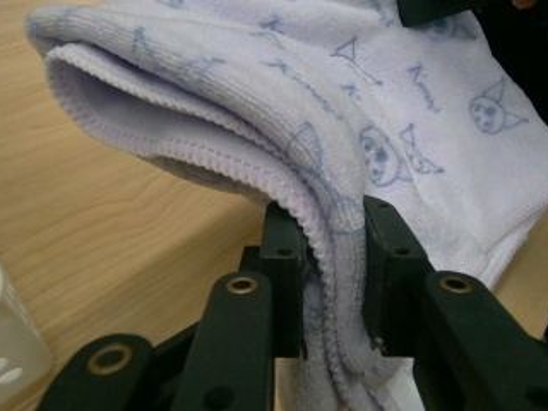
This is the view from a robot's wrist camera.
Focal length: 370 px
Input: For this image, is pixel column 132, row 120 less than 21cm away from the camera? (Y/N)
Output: Y
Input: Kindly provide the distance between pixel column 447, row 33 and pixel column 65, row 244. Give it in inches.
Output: It comes to 9.7in.
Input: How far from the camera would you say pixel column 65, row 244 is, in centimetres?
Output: 23.3cm or so.
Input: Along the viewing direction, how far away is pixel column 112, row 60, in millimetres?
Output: 93mm.
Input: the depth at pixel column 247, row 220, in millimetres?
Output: Around 259mm.
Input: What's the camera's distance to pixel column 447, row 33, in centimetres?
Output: 18.3cm, roughly.
